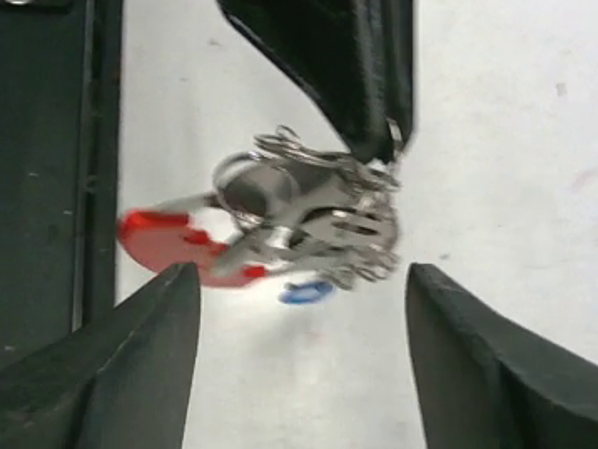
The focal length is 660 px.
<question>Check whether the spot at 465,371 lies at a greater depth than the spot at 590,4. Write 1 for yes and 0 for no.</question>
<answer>0</answer>
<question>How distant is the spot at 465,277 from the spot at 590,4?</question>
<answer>0.291 metres.</answer>
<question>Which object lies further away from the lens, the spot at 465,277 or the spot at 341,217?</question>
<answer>The spot at 465,277.</answer>
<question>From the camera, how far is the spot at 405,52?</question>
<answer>0.174 metres.</answer>
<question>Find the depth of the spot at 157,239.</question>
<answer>0.218 metres.</answer>
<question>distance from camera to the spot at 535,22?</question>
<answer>0.547 metres.</answer>
